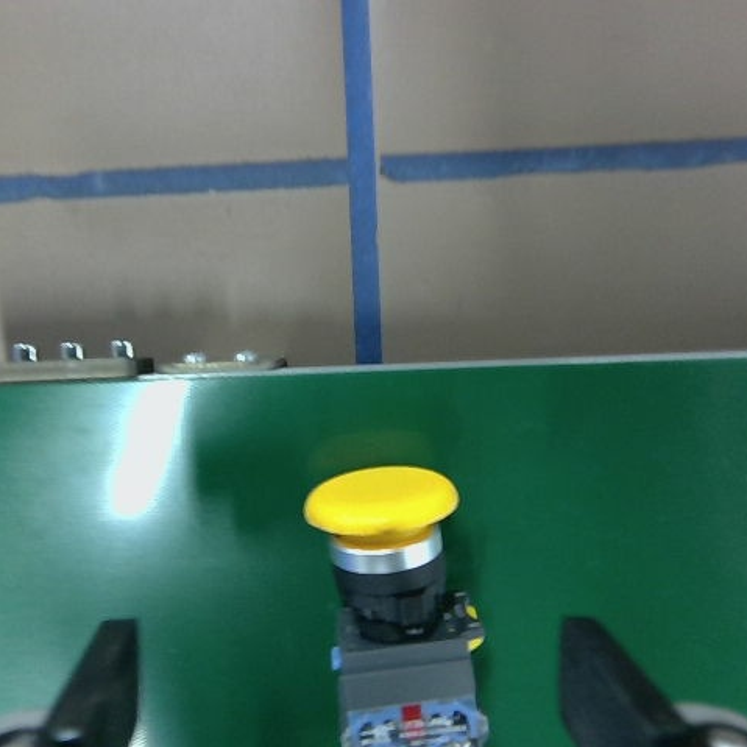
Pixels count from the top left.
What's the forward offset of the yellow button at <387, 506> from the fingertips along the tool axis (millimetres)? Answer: 33
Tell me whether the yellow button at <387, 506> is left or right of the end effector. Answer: right
